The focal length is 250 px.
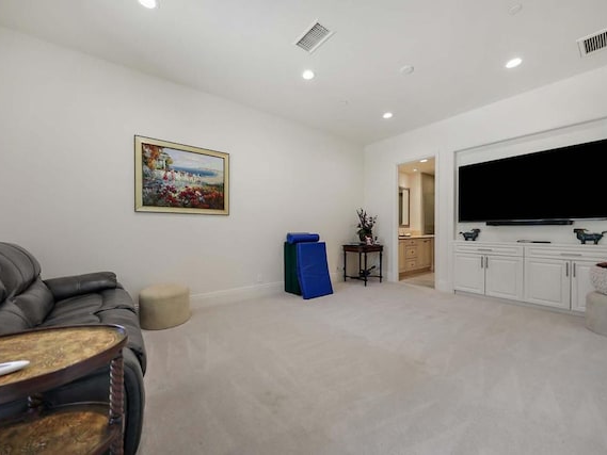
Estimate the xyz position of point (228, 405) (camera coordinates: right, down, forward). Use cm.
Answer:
(-45, 106, 150)

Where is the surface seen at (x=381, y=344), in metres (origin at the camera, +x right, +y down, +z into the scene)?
(0.69, 1.06, 2.31)

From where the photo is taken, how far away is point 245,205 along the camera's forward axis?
3.79 m

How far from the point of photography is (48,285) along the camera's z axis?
2.10 m

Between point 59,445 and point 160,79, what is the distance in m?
3.57

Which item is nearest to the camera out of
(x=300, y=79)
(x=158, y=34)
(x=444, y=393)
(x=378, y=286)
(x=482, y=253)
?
(x=444, y=393)

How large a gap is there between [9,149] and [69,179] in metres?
0.48

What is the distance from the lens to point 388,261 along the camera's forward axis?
5.15 meters

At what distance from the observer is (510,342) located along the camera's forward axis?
94.0 inches

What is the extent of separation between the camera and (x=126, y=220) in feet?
9.26

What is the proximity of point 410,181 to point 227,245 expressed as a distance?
17.6ft

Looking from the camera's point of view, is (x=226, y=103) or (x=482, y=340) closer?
(x=482, y=340)

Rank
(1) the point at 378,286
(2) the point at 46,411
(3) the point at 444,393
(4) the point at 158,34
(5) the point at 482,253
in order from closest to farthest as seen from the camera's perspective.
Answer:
(2) the point at 46,411 < (3) the point at 444,393 < (4) the point at 158,34 < (5) the point at 482,253 < (1) the point at 378,286

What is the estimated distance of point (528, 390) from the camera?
1688mm

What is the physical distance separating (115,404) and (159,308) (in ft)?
6.47

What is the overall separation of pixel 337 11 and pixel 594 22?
2.32 m

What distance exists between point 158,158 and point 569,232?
5260mm

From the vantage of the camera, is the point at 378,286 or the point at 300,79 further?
the point at 378,286

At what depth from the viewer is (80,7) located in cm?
206

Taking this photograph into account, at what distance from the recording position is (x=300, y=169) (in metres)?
4.48

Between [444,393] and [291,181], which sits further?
[291,181]

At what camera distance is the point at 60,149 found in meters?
2.46

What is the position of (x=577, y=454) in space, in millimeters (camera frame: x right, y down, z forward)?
(1263, 1051, 1222)
